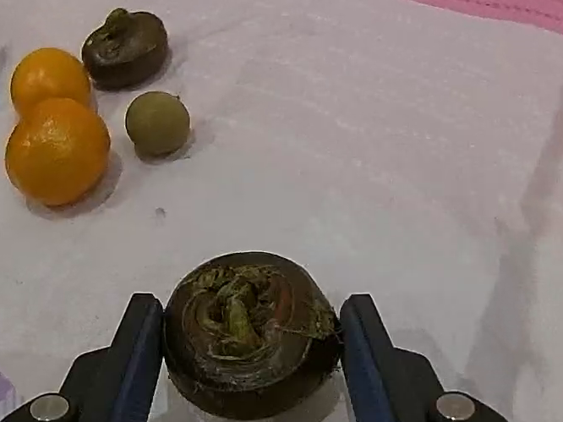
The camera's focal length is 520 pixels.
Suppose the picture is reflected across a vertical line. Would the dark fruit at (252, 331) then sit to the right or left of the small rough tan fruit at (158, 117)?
left
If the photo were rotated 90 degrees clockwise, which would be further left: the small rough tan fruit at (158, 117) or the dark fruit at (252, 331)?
the dark fruit
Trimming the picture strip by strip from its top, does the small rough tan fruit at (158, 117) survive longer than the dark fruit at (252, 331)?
no
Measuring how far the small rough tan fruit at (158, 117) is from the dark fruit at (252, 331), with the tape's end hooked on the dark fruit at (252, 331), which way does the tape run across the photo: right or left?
left
